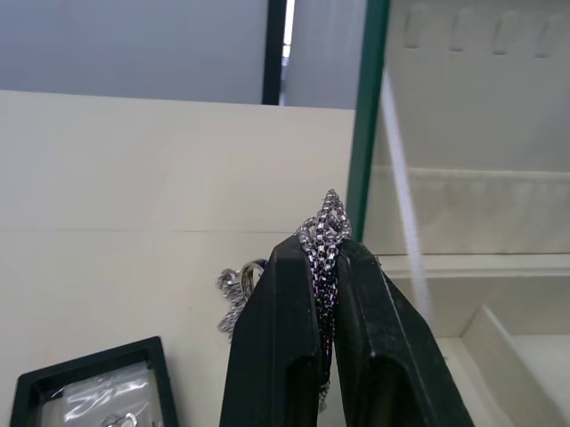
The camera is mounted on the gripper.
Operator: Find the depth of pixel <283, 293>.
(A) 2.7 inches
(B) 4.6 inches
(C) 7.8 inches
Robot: (A)
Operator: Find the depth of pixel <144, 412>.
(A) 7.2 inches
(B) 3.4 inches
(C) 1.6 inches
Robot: (A)
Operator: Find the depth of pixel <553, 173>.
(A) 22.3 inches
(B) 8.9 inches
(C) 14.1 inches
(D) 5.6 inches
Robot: (B)
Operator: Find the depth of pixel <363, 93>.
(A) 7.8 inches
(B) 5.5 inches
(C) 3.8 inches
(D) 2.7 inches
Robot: (B)
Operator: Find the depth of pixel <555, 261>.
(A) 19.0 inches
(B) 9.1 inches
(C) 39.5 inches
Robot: (B)
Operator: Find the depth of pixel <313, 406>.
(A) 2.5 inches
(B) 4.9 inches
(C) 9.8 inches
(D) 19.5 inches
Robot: (A)
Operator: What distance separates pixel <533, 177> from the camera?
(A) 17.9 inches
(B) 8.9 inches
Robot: (B)
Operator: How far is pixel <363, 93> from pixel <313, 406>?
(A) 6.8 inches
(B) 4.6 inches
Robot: (B)
